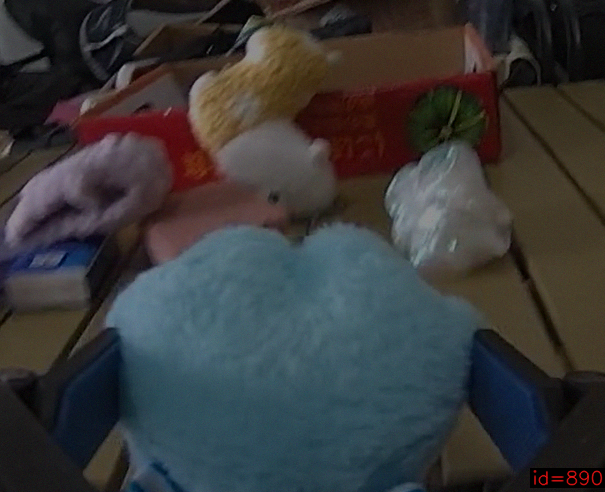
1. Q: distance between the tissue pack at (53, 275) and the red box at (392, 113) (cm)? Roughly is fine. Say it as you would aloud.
Twenty-six centimetres
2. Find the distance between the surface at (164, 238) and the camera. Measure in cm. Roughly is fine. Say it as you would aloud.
Thirty-eight centimetres
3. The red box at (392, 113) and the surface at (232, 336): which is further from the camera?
The red box at (392, 113)
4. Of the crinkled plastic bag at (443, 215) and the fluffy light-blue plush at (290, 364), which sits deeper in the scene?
The crinkled plastic bag
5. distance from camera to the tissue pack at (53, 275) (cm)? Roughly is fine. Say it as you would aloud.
Thirty-eight centimetres
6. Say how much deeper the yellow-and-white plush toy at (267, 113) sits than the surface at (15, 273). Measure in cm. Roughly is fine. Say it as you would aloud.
Six centimetres
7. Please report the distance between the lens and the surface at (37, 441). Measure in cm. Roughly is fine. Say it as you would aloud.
Eight centimetres
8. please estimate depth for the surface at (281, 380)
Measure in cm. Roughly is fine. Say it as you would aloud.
Twelve centimetres
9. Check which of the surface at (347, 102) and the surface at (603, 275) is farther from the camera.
The surface at (347, 102)
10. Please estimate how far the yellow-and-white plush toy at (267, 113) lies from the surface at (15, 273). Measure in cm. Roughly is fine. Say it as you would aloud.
Nineteen centimetres
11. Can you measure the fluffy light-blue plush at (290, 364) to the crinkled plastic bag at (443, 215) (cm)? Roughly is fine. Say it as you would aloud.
Twenty-four centimetres
